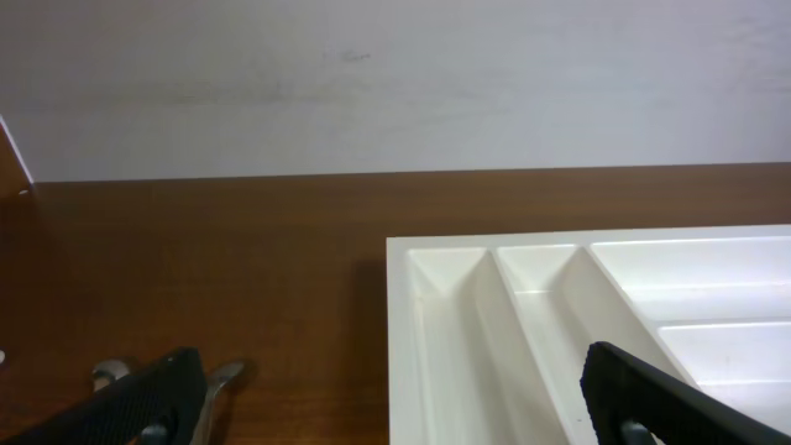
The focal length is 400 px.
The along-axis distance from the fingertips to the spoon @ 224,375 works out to 142 mm.
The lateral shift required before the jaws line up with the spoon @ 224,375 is 126 mm left.
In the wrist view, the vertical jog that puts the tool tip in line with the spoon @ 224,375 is 156 mm down.
